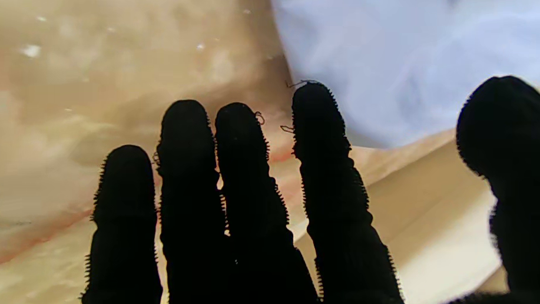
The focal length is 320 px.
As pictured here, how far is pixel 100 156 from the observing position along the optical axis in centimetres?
16.7

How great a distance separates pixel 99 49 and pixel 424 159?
1.264ft

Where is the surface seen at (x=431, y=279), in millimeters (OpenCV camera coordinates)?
(159, 126, 320)

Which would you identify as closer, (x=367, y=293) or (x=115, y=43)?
(x=367, y=293)

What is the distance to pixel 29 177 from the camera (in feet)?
0.516

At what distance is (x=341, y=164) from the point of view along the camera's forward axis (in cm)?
10.2

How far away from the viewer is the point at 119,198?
98 millimetres

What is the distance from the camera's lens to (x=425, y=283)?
31.9 centimetres

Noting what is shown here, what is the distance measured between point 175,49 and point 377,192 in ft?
1.027

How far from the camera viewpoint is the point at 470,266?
0.326 metres

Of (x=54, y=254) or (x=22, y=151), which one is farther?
(x=54, y=254)

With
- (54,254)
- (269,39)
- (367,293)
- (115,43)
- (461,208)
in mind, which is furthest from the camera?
(461,208)

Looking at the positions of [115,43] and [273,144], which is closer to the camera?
[115,43]

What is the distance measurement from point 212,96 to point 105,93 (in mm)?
52

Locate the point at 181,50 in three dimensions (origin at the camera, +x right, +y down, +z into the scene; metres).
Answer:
(-0.040, -0.046, 0.143)

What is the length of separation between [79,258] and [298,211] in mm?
201

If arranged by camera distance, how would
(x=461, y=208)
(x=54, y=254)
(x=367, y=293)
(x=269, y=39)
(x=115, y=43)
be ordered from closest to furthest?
(x=367, y=293) < (x=115, y=43) < (x=269, y=39) < (x=54, y=254) < (x=461, y=208)

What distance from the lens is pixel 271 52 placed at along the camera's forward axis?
16.9 cm

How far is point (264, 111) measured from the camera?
0.661 feet

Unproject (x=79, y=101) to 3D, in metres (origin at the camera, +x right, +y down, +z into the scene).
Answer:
(-0.083, -0.022, 0.138)

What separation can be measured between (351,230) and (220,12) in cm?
10.5

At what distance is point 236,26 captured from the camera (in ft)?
0.485

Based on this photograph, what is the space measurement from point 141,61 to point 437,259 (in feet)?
1.089
